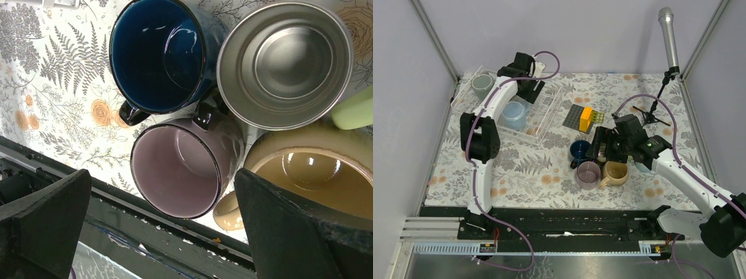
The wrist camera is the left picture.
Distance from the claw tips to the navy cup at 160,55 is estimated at 6.4 in.
